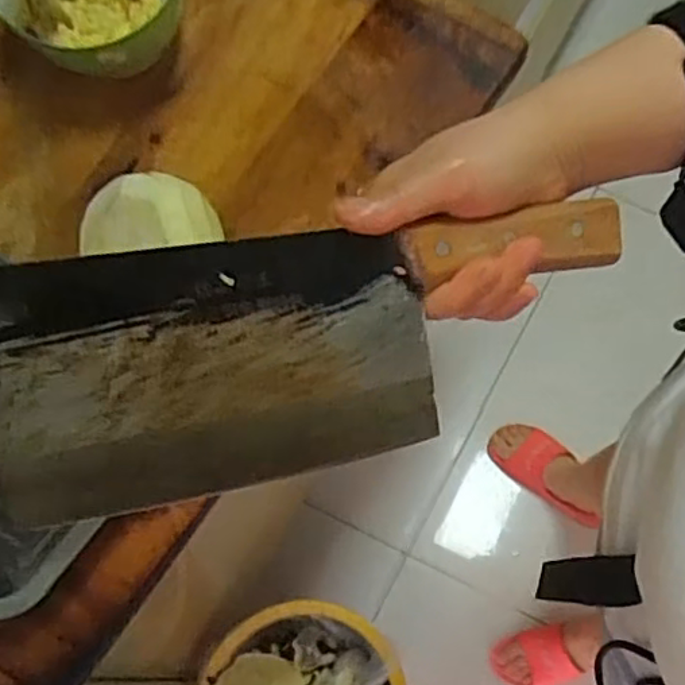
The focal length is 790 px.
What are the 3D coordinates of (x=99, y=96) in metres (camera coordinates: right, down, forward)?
(-0.182, -0.182, 0.675)

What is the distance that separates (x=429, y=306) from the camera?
36.3 centimetres

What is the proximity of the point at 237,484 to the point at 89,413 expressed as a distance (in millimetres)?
66

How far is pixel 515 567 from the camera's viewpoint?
4.338 feet

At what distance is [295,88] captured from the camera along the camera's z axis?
66.5 cm

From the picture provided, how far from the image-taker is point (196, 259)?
51.9 centimetres

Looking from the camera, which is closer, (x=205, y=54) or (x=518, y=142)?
(x=518, y=142)

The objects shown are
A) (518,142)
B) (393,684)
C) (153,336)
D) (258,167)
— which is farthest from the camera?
(393,684)

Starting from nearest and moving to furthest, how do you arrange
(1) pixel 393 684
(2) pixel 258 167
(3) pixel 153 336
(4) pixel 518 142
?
1. (3) pixel 153 336
2. (4) pixel 518 142
3. (2) pixel 258 167
4. (1) pixel 393 684

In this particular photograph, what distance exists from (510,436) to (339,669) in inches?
20.71

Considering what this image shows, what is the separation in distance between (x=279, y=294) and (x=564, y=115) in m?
0.154

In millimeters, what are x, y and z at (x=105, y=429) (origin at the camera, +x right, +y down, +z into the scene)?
(-93, 36, 324)

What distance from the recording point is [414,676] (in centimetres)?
124.7

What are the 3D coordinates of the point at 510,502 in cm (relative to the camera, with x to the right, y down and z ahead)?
(30.1, 28.6, 135.6)

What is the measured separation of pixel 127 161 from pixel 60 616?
13.33 inches

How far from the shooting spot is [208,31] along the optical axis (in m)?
0.675

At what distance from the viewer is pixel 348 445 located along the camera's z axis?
1.170ft

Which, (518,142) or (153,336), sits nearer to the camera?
(153,336)

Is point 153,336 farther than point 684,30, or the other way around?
point 684,30

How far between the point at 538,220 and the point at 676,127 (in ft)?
0.247

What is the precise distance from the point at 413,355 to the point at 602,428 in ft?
3.925

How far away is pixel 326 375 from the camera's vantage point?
1.156 ft

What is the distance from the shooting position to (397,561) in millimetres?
1317
